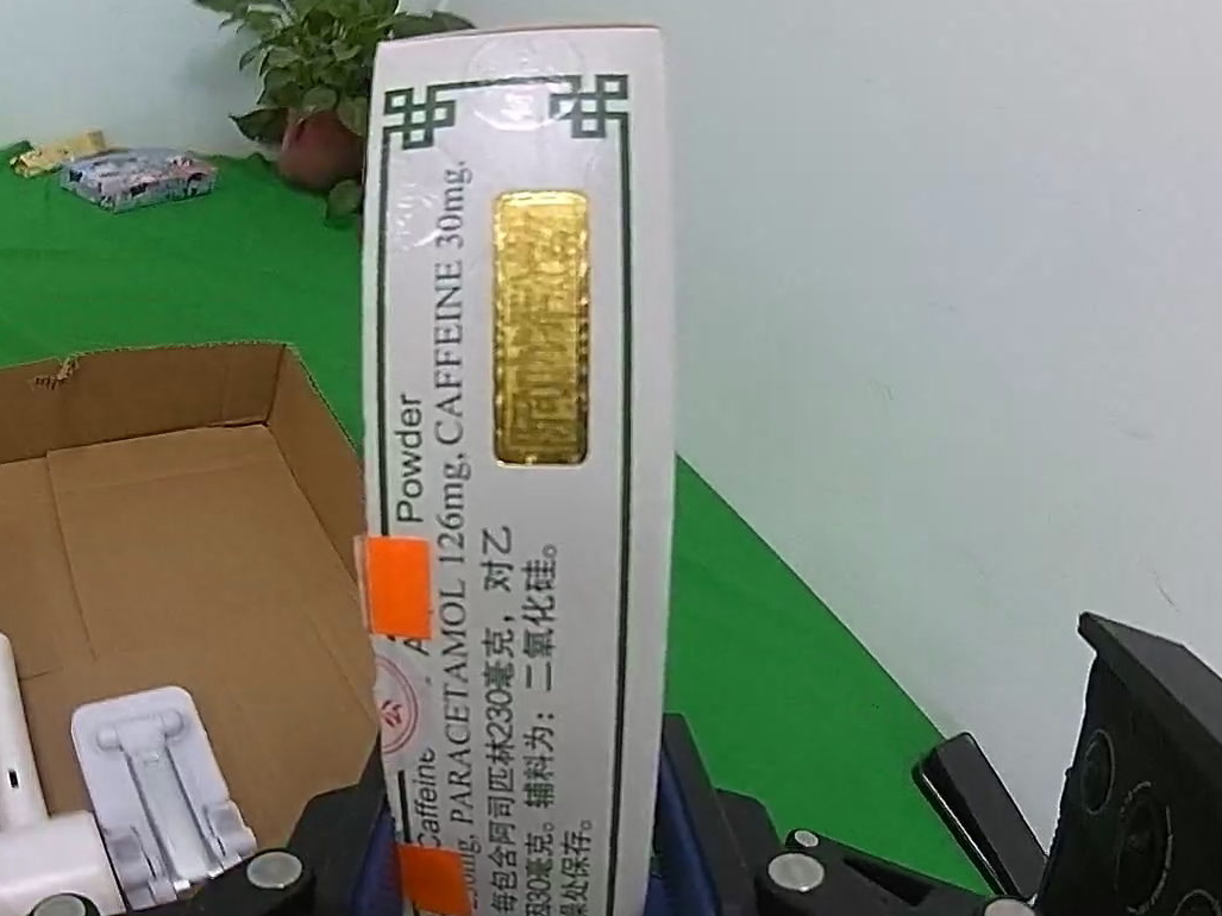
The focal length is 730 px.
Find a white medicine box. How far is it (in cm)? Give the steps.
Position in the image: (518, 477)
Endpoints: (370, 569), (669, 569)
Apparent size = 669 − 370 = 299 px
Actual size ≈ 3.4 cm
Depth = focal length × actual size / apparent size = 730 × 3.4 / 299 = 8.3 cm
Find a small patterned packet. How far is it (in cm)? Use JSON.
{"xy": [137, 177], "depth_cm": 73.3}
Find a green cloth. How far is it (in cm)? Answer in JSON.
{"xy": [54, 275], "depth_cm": 57.4}
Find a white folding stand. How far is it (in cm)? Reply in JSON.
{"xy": [161, 786], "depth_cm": 28.8}
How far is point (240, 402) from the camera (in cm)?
49.2
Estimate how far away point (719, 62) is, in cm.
63.6
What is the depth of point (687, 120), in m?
0.684
